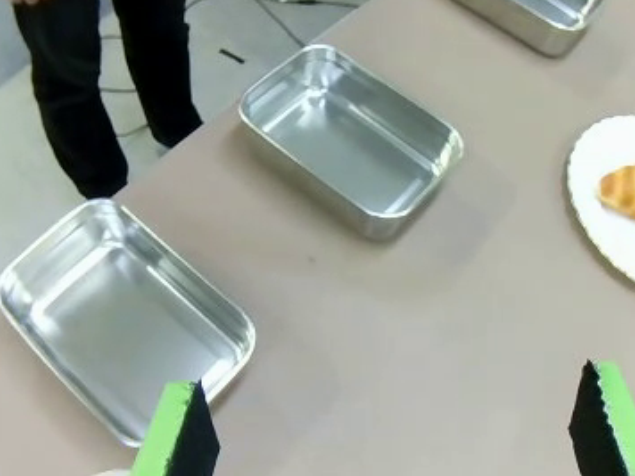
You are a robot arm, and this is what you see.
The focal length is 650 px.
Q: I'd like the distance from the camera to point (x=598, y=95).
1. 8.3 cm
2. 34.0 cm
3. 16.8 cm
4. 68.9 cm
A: 4. 68.9 cm
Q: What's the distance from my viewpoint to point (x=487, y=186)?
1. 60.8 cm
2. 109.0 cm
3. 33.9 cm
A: 1. 60.8 cm
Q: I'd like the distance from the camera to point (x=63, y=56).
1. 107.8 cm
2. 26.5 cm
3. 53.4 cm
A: 1. 107.8 cm
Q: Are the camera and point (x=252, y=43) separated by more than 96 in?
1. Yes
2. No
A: 2. No
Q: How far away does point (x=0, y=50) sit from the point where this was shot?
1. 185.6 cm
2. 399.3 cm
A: 1. 185.6 cm
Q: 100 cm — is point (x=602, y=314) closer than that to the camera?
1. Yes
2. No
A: 1. Yes
